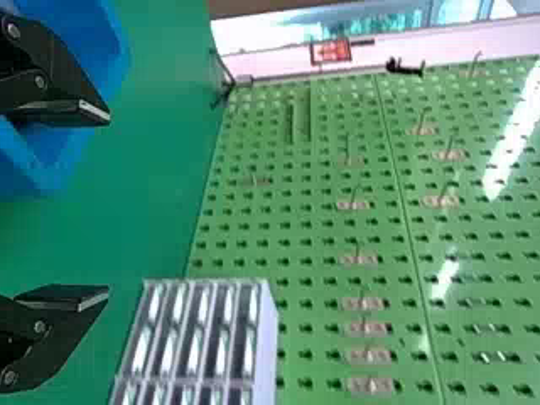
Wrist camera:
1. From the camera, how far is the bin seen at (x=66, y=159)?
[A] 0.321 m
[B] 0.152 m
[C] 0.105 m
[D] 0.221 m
[A]
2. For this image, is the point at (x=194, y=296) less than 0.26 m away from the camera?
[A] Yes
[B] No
[B]
